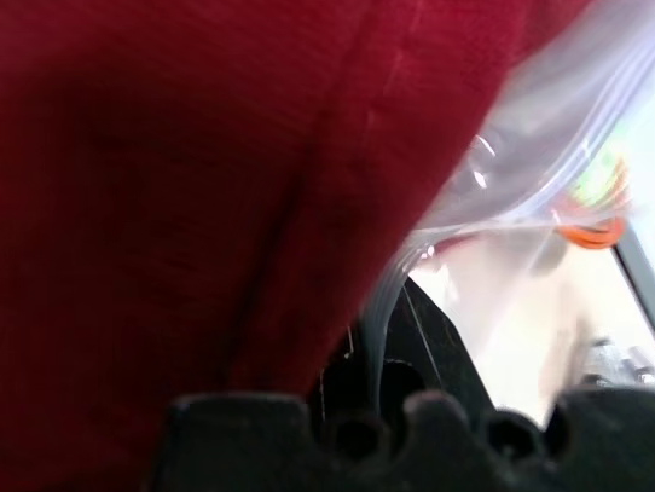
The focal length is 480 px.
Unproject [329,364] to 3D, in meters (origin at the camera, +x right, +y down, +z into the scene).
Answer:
(0.000, 0.017, 0.070)

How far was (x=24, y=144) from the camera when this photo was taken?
88mm

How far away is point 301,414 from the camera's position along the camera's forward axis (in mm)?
59

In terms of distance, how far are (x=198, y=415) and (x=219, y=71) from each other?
0.060 m

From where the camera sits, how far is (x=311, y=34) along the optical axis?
8.5cm

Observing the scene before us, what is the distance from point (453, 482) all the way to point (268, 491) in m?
0.020

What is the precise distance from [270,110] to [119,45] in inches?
1.20

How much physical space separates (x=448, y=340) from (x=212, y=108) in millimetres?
58

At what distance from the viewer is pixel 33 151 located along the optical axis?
89 millimetres

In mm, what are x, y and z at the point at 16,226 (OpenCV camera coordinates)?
(-62, -4, 91)

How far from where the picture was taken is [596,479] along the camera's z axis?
0.172 ft

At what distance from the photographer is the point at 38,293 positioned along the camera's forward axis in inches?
3.66

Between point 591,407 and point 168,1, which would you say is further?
point 168,1

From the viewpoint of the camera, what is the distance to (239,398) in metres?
0.061

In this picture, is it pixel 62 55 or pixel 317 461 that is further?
pixel 62 55

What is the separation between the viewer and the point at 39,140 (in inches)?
3.49

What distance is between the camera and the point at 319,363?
72 millimetres

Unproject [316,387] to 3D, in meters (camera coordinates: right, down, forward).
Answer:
(-0.002, 0.020, 0.068)

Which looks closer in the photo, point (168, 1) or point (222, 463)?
point (222, 463)

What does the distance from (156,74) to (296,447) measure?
0.227ft

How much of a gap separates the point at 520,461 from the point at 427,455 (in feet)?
0.038
